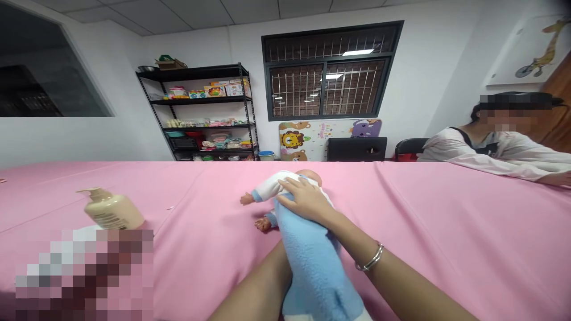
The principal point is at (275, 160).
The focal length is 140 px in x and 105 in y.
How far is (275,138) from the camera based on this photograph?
229.6 centimetres

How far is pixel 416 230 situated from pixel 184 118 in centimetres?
301.5

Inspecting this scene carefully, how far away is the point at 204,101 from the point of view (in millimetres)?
2017

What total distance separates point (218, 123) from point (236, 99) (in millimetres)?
525

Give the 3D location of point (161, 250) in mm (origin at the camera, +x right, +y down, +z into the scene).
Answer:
(-266, 279, 333)

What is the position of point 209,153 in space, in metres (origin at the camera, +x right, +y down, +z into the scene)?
(-1.227, -0.166, 2.638)

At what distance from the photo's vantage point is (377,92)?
2.10 m

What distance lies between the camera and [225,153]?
246.3 cm

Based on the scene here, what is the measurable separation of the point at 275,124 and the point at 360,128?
4.593 feet

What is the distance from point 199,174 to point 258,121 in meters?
1.77

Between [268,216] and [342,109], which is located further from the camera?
[342,109]

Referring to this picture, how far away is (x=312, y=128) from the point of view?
228.1cm

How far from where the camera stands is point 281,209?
280mm

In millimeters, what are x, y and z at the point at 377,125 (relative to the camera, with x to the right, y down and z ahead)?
(1679, -756, 2352)

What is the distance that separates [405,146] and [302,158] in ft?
4.31

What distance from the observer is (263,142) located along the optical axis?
2.41 metres

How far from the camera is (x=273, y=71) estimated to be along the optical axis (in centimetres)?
201.1

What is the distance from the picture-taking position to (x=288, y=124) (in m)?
2.21

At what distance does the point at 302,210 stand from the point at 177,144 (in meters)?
2.94
